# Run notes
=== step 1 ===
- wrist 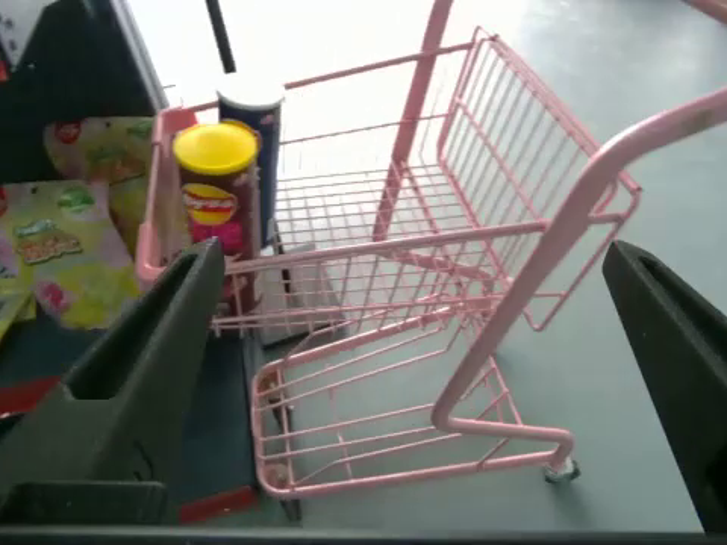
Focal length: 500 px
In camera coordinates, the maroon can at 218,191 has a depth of 17.0 inches.
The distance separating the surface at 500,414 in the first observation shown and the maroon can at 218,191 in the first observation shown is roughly 36.3 inches.
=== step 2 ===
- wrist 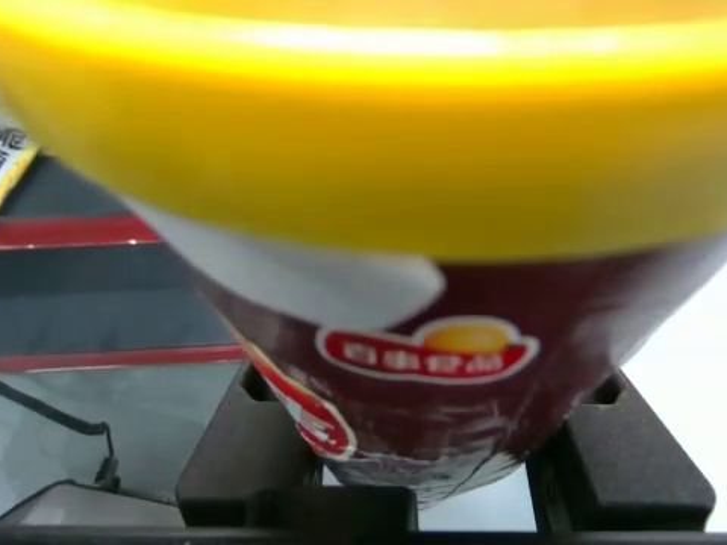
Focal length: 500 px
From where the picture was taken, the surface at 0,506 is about 36.6 inches away.
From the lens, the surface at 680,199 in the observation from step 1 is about 64.3 inches away.
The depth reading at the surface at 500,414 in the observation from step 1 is 44.8 inches.
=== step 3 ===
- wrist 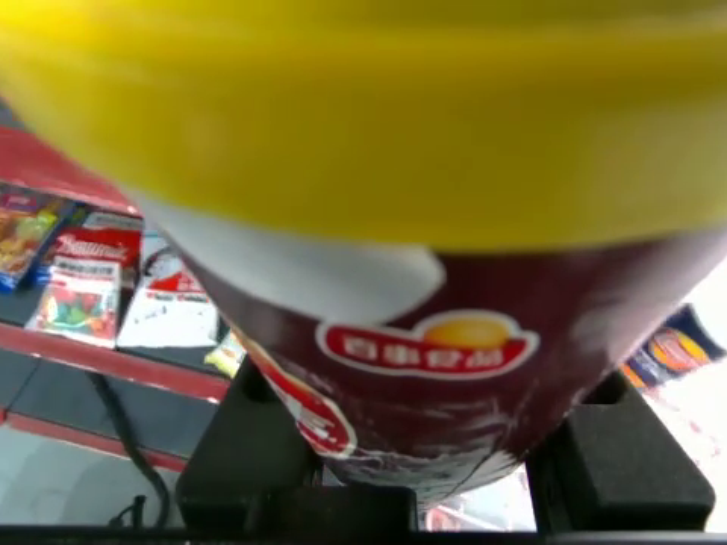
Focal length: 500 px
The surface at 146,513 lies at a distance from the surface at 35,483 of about 9.2 inches.
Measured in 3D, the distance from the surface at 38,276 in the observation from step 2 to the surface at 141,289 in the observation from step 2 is 8.3 inches.
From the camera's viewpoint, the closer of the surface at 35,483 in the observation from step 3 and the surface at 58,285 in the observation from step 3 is the surface at 58,285 in the observation from step 3.
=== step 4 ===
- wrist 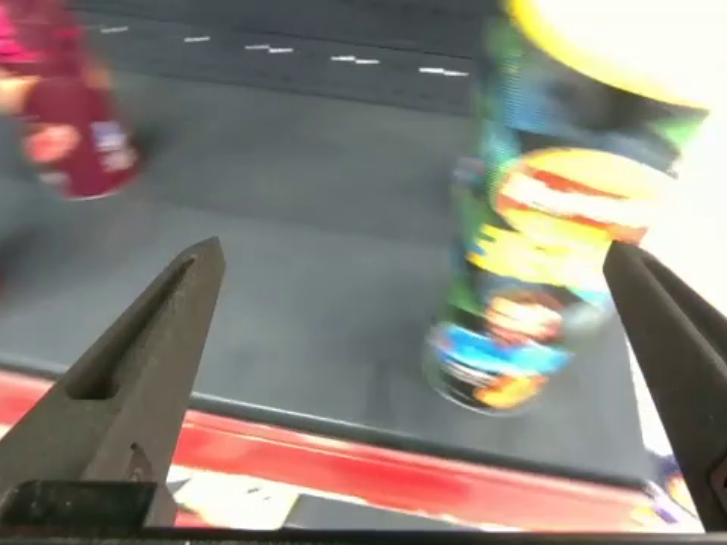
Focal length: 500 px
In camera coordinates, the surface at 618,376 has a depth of 11.3 inches.
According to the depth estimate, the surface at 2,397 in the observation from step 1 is 25.0 inches from the camera.
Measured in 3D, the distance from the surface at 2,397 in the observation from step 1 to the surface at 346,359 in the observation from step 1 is 28.2 inches.
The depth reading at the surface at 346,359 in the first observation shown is 48.0 inches.
